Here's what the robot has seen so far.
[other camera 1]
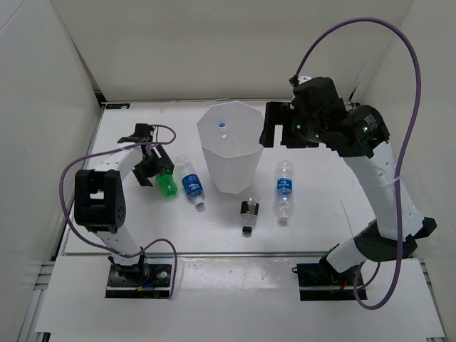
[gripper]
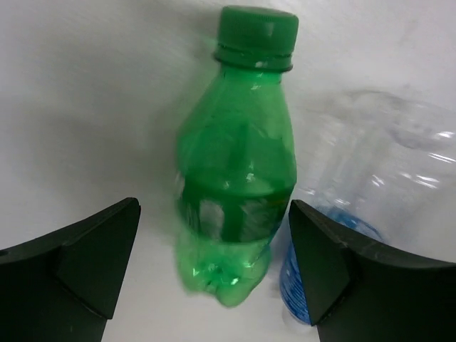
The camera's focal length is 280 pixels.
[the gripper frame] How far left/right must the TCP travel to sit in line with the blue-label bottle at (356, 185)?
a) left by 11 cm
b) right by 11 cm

b)

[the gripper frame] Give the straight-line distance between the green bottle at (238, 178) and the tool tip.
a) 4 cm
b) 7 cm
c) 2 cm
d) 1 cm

a)

